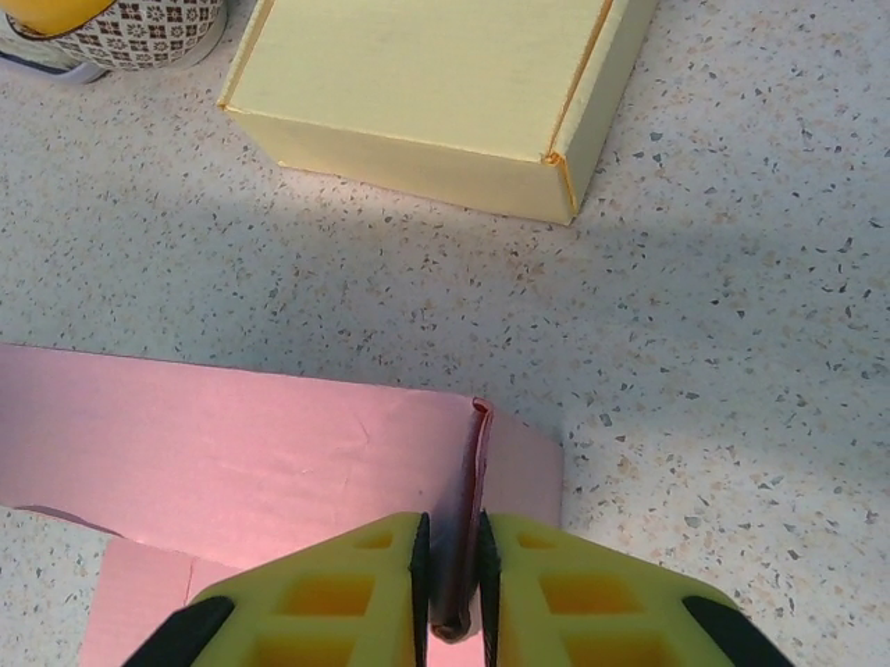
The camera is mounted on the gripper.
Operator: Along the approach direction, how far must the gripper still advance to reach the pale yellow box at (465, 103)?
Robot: 12.9 cm ahead.
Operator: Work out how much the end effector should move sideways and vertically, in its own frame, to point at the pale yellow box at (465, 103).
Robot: It's 0.4 cm to the right and 6.3 cm up in the gripper's frame.
